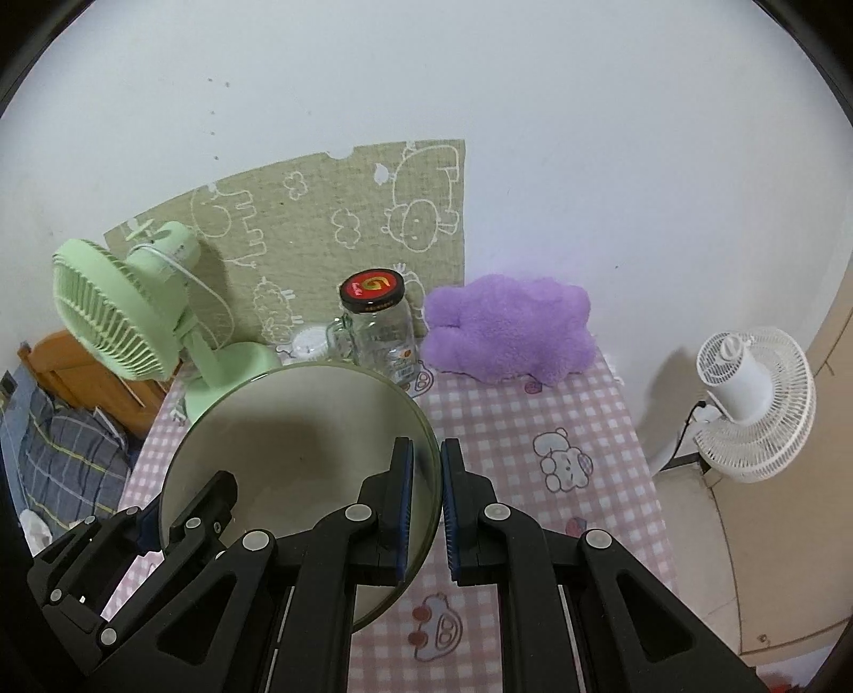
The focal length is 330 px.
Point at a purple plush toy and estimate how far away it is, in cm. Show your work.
Position in the image: (496, 328)
Edge pixels: (506, 378), (512, 279)
Apparent span = √((512 − 506)² + (378 − 279)²) = 99 px
Actual span ≈ 12.3 cm
Distance from the camera = focal length × actual span / apparent span = 330 × 12.3 / 99 = 41.0 cm
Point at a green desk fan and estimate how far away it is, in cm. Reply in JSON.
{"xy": [143, 338], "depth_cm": 22.2}
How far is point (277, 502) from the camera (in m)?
0.149
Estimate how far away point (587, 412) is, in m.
0.373
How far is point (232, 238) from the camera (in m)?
0.371
